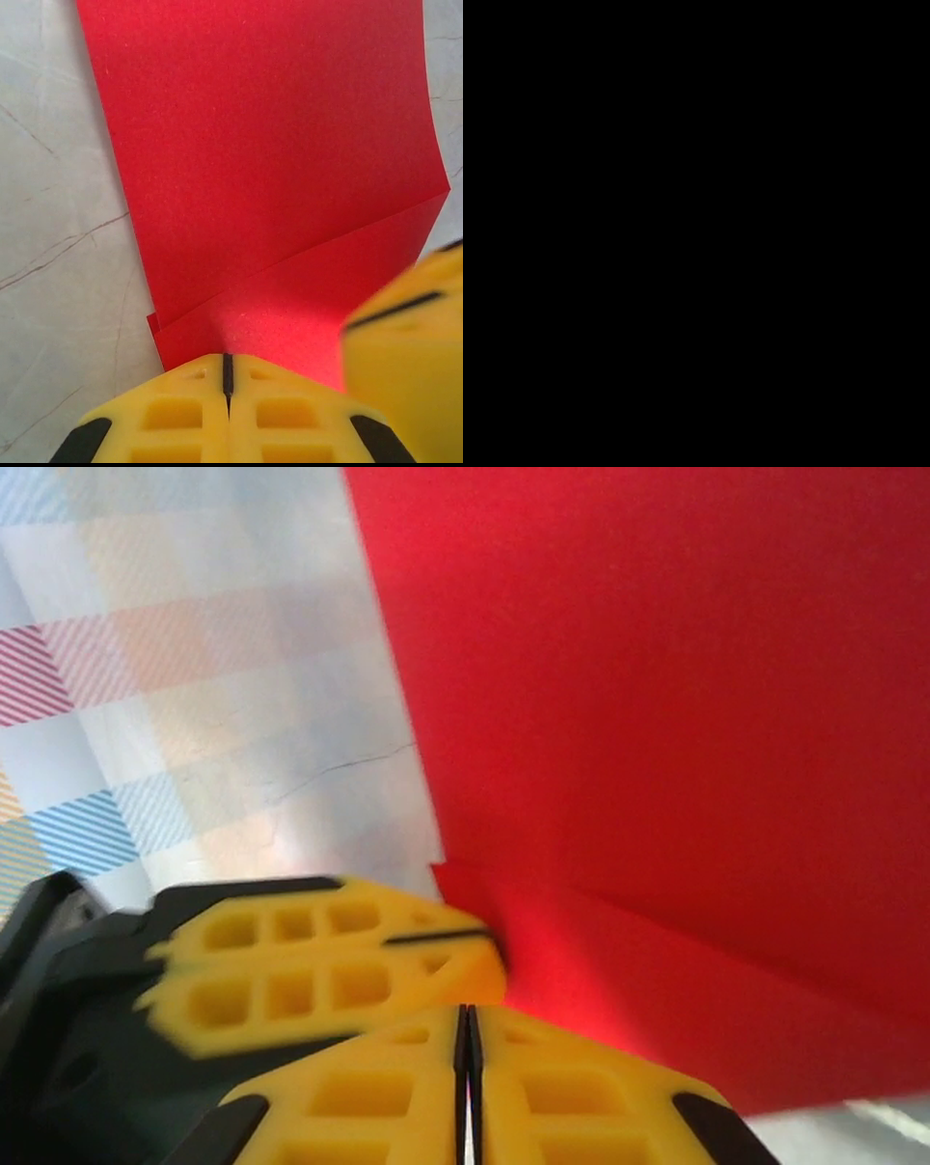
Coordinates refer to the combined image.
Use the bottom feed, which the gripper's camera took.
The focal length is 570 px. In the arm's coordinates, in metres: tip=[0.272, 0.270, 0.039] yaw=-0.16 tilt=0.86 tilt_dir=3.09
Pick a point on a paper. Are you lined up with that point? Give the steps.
Paper: pixel (655, 686)
Going straight down, the gripper lands at: (566, 959)
Gap right in the picture ≈ 0.009 m
Gap up in the picture ≈ 0.055 m
Picture right, in the arm's axes = (cos(yaw), sin(yaw)) = (cos(-0.16), sin(-0.16)) = (0.987, -0.159)
Picture up, in the arm's axes = (-sin(yaw), cos(yaw)) = (0.159, 0.987)
Move = gap right × picture right + gap up × picture up = 0.009 × (0.987, -0.159) + 0.055 × (0.159, 0.987) = (0.018, 0.053) m
Goal = tip + move = (0.272, 0.270) + (0.018, 0.053) = (0.290, 0.323) m
Distance to move = √(0.018² + 0.053²) = 0.056 m
Lined up (within 0.02 m)? 0.056 ≥ 0.02, so no
